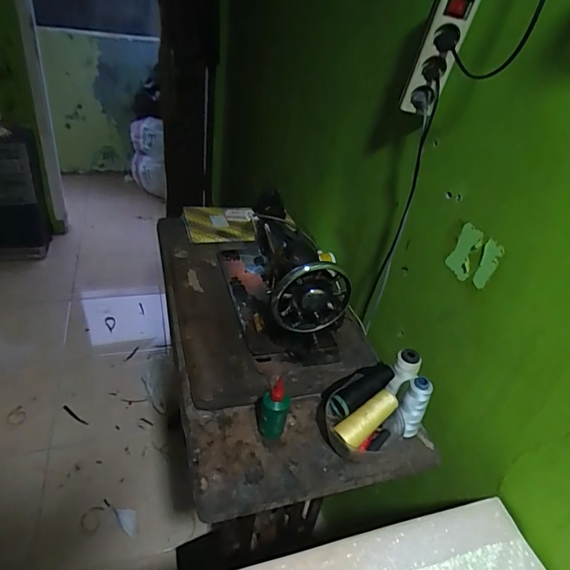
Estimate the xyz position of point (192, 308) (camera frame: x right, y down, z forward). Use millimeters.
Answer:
(-189, 48, 882)

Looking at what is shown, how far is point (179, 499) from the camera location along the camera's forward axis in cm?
131.1

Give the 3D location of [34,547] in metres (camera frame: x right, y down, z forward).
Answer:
(-0.667, 0.699, 1.155)

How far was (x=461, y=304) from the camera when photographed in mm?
693

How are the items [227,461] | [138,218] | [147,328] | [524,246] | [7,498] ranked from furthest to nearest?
[138,218]
[147,328]
[7,498]
[227,461]
[524,246]

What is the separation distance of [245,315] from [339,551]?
1.504 ft

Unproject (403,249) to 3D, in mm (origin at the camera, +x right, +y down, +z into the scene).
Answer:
(223, -66, 813)

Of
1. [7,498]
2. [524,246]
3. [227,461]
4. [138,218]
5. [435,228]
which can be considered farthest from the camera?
[138,218]

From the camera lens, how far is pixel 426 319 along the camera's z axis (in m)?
0.776

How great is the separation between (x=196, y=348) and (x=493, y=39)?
0.655 m

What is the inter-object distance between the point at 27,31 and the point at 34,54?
0.082 meters

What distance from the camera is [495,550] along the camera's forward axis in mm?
570

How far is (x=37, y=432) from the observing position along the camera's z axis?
4.711 feet

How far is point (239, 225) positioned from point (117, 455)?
0.876 meters

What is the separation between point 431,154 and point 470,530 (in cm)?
56.8

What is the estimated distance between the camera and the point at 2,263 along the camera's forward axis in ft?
6.637

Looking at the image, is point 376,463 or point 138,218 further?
point 138,218

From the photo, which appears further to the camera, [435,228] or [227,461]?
[435,228]

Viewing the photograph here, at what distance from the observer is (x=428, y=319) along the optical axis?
30.42 inches

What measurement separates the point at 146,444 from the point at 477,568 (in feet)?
3.842

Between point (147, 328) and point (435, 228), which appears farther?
point (147, 328)

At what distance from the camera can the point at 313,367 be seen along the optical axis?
79.4cm

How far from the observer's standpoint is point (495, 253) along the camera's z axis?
613mm
